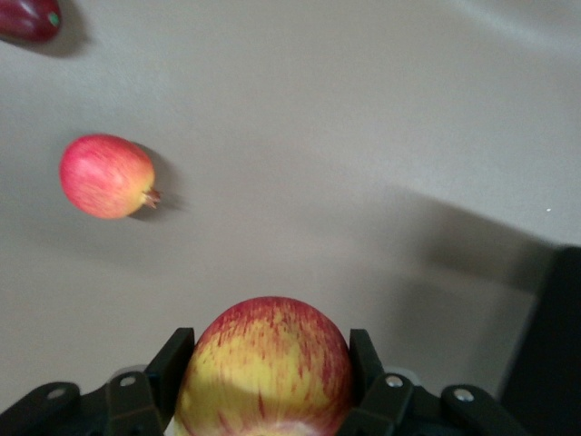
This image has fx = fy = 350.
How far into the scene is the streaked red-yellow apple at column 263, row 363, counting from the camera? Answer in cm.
Somewhere near 11.6 cm.
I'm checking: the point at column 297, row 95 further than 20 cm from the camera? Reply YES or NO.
YES
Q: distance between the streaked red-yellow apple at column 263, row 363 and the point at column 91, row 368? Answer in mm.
It comes to 383 mm.
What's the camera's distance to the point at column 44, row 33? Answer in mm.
Around 302 mm.
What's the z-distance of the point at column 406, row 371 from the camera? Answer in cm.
44.5 cm or so.
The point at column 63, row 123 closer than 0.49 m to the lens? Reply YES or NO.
YES
